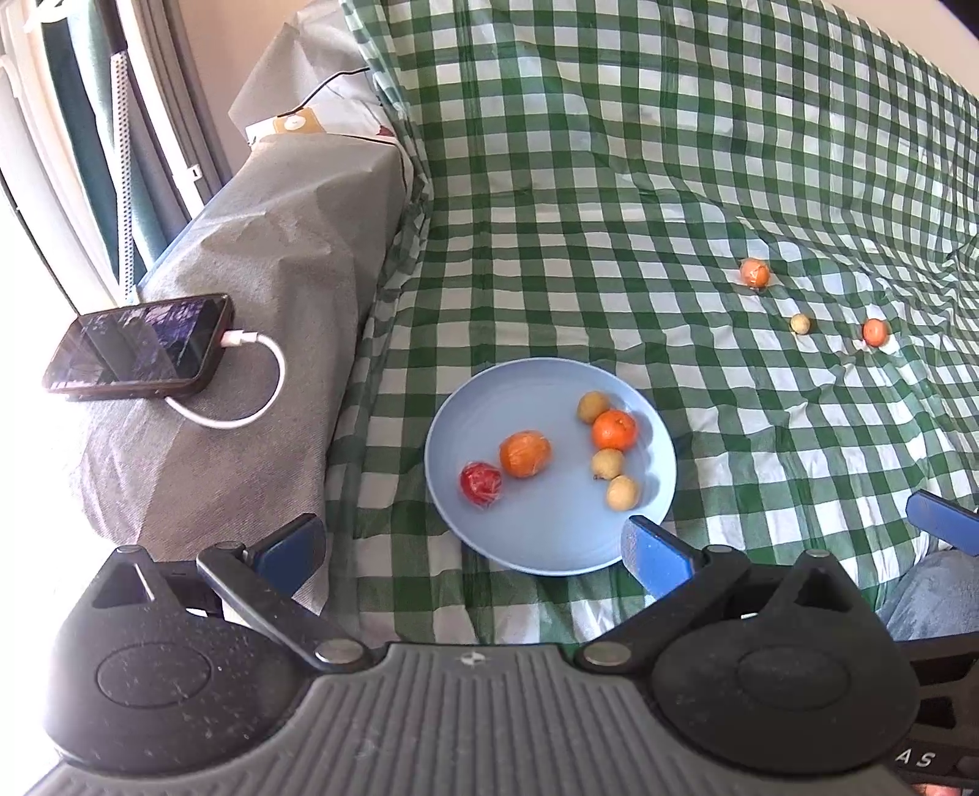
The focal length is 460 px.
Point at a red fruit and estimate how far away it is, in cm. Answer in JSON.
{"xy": [481, 482], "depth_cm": 33.3}
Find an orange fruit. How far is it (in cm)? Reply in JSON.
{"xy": [525, 452], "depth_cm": 34.3}
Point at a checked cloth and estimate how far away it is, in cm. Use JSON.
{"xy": [603, 156], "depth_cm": 55.6}
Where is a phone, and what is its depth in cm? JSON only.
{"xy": [158, 349], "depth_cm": 23.1}
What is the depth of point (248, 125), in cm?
48.9
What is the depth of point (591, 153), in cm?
56.4
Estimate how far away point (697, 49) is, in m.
0.45
